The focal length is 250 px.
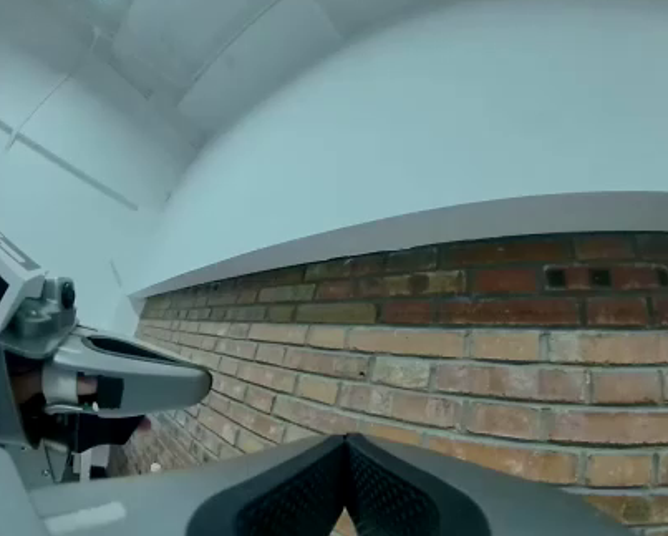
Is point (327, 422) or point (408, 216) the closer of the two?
point (408, 216)

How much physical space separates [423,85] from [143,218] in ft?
7.45

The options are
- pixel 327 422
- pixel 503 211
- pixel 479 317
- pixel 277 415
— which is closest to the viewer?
pixel 503 211

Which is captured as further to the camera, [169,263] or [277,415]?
[169,263]

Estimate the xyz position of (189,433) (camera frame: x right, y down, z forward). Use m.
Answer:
(-0.508, 0.543, 0.678)

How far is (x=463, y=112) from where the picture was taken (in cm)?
43.8

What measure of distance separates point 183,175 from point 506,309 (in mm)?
2721

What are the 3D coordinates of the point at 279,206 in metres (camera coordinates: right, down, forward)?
(-0.140, -0.160, 0.650)

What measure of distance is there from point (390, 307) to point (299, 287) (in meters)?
0.28

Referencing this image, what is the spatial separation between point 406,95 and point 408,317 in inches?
21.79

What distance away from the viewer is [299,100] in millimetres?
1091

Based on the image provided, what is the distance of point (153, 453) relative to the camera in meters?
0.78

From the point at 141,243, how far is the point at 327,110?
1910 millimetres

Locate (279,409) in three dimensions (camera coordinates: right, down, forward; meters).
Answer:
(-0.132, 0.322, 0.517)

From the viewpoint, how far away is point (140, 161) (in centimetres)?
193.5

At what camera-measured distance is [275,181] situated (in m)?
0.74

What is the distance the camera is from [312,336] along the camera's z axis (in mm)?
565

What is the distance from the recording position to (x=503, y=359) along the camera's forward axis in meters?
0.32

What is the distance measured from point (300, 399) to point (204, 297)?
72.9 centimetres

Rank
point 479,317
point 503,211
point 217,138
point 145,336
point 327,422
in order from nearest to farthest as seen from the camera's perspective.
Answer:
point 503,211, point 479,317, point 327,422, point 145,336, point 217,138

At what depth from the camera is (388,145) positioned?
511mm

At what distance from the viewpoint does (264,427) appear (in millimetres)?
516

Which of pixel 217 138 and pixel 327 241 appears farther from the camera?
pixel 217 138
